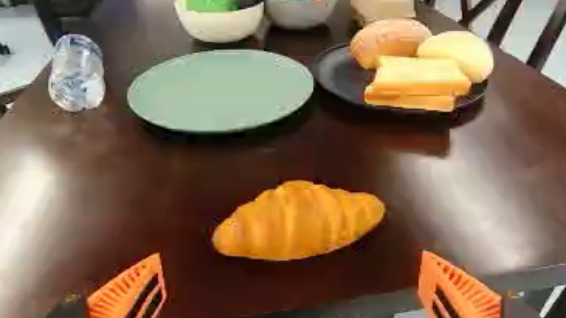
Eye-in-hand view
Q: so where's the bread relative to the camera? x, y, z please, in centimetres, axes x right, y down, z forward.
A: [16.5, -22.0, 57.2]
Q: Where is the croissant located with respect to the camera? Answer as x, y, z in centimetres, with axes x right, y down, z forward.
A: [0.6, 3.0, 28.7]
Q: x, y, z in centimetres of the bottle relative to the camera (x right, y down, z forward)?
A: [-27.6, -12.9, 47.2]
